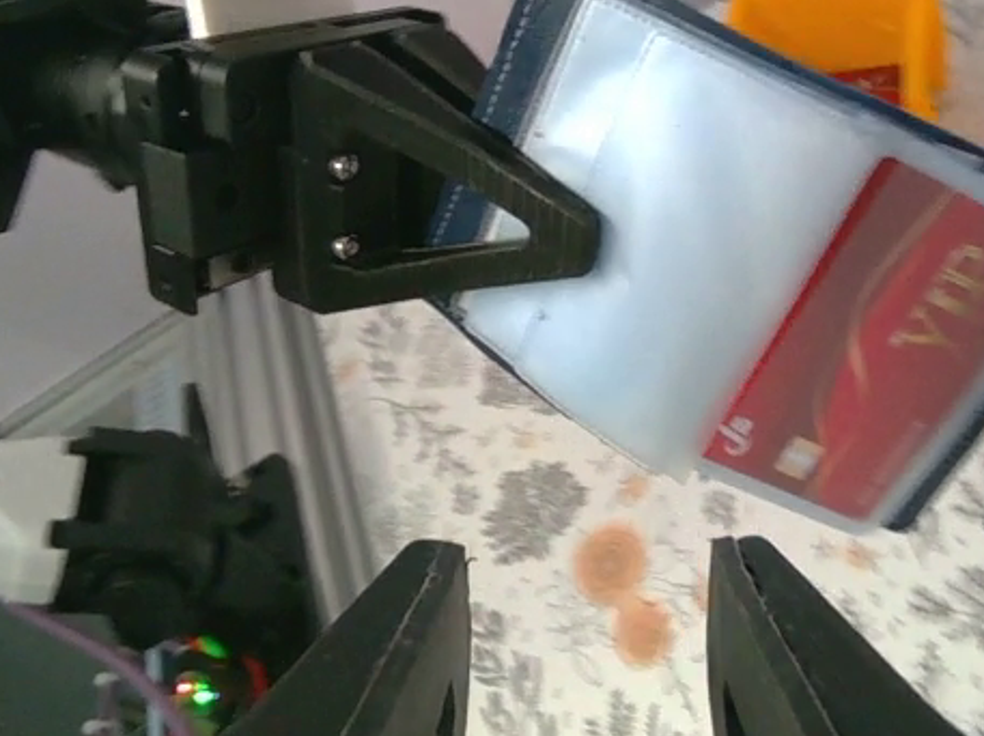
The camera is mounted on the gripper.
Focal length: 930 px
To center the card holder @ (x=713, y=143) on the tool axis, the gripper moves 2.3 centimetres to the right and 0.9 centimetres up.
Moving straight along its axis, the tool tip reaches the level of the card holder @ (x=713, y=143) after 11.7 centimetres.
From where the picture was taken, the red credit card @ (x=935, y=272) is about 20.5 centimetres away.
The left/right gap between the gripper fingers and the red credit card @ (x=935, y=272) measures 7.4 centimetres to the right.
